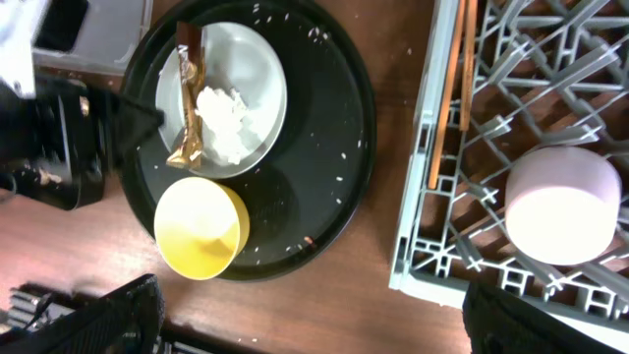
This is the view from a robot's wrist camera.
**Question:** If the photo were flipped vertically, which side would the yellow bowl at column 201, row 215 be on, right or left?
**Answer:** left

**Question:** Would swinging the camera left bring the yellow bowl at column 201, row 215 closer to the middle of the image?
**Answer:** yes

